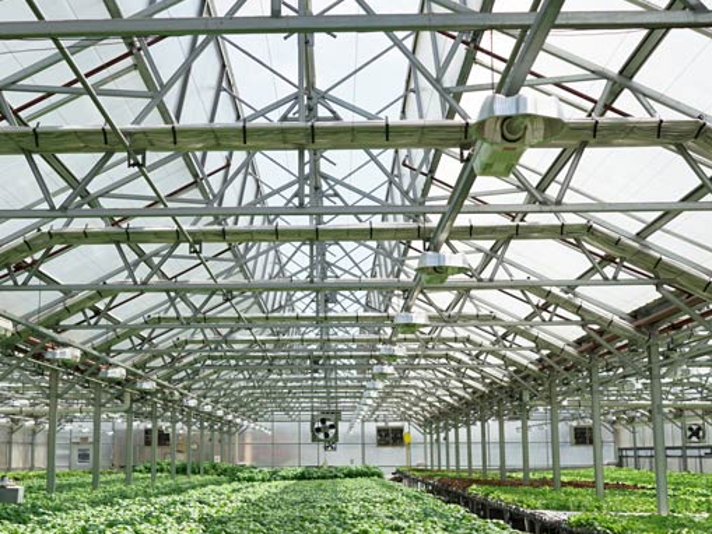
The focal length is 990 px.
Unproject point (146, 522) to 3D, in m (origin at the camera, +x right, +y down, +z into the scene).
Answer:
(-2.77, 3.35, 12.85)

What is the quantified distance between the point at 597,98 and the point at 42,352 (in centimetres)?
1573

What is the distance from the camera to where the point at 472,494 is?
91.7 ft

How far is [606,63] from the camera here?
10940 millimetres

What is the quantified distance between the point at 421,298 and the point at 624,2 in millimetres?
14317

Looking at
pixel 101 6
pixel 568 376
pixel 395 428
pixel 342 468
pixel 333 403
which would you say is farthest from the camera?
pixel 395 428

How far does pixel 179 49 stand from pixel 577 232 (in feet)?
22.1

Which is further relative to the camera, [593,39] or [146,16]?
[593,39]

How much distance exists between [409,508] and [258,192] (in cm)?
648

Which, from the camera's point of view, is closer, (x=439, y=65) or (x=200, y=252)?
(x=439, y=65)

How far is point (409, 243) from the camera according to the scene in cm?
1846

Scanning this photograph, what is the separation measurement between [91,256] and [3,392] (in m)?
22.3

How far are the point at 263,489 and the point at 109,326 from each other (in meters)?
5.57

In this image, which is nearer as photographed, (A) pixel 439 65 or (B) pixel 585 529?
(A) pixel 439 65

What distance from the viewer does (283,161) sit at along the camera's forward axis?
55.9ft

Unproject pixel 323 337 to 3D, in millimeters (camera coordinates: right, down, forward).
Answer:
(-925, 1912, 26908)

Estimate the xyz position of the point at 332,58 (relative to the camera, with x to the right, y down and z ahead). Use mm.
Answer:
(-341, -2815, 13209)

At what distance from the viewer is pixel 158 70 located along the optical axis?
12.0m

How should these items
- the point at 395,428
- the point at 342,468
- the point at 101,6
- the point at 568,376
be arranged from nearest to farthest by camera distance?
the point at 101,6 < the point at 568,376 < the point at 342,468 < the point at 395,428

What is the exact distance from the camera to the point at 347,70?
13619 millimetres

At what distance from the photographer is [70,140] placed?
10.2m

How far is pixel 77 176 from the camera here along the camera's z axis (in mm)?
14063

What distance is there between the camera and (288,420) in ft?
213
